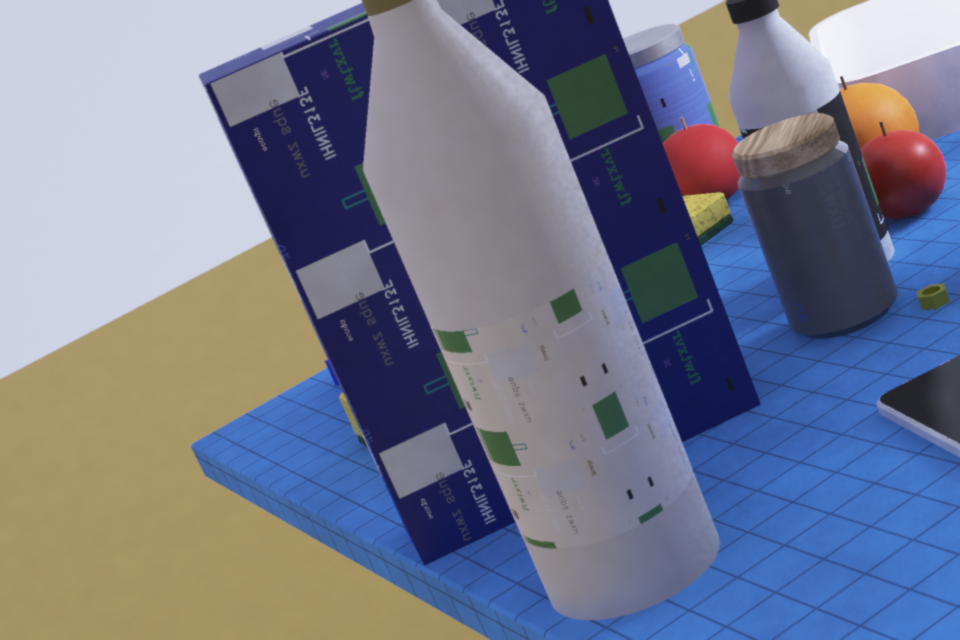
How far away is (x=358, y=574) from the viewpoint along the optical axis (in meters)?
2.95

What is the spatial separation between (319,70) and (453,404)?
0.626 ft

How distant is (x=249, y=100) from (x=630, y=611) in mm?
313

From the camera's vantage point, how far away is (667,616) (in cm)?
78.7

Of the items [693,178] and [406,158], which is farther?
[693,178]

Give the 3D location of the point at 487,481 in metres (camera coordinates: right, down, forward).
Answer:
(0.004, 0.087, 0.936)

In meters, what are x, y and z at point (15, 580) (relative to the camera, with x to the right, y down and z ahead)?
(-0.969, 0.544, 3.606)

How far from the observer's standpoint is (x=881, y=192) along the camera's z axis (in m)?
1.12

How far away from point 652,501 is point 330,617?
2114mm

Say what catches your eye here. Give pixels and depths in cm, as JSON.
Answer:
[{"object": "jar", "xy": [814, 226], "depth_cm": 97.9}, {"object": "bottle", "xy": [530, 317], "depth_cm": 75.7}]

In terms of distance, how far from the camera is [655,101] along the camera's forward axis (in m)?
1.37

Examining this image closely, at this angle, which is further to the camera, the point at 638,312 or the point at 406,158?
the point at 638,312

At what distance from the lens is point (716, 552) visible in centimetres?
82.3

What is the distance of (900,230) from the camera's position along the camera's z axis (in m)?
1.13

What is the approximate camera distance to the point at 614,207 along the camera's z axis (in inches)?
36.09

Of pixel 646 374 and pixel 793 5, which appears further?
pixel 793 5

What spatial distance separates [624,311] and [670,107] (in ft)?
2.01

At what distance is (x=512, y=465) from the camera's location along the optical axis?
31.17 inches
